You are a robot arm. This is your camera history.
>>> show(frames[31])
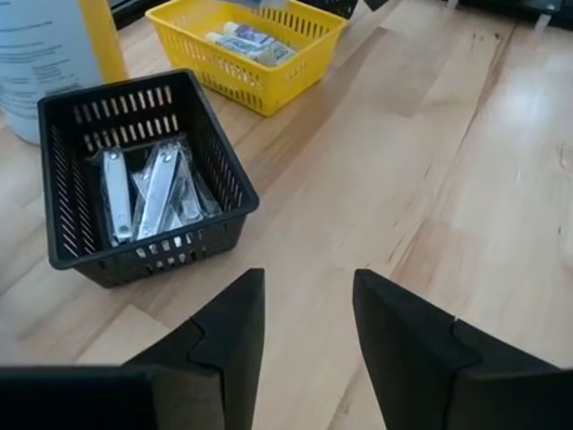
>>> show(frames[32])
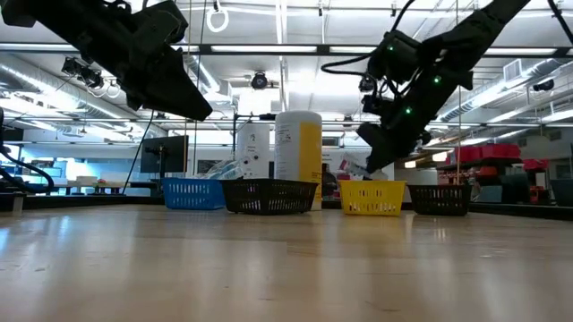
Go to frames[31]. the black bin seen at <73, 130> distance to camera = 30cm
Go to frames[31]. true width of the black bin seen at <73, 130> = 11cm
